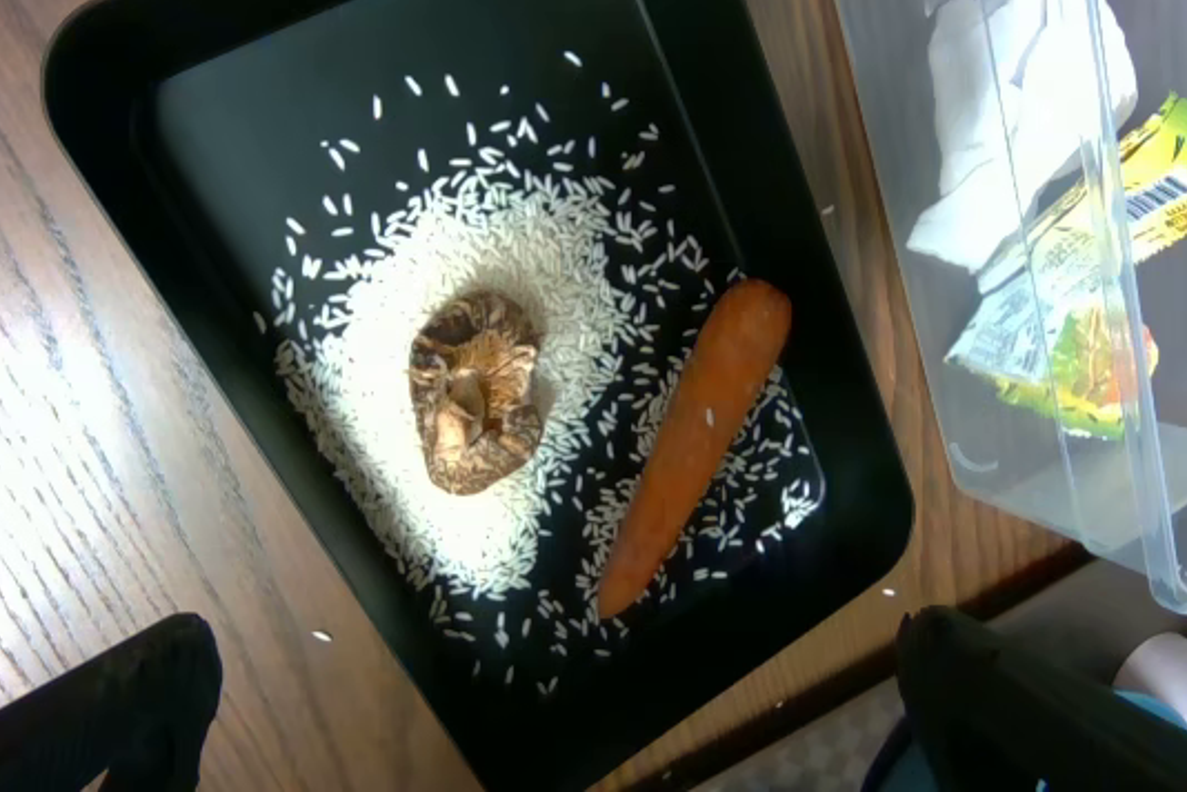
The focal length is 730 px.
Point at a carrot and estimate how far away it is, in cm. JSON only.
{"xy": [730, 361], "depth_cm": 25.2}
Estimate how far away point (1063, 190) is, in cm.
22.0
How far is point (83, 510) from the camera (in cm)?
22.2
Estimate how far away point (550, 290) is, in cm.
25.2
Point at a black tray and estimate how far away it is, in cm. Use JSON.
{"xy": [672, 43], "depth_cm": 24.6}
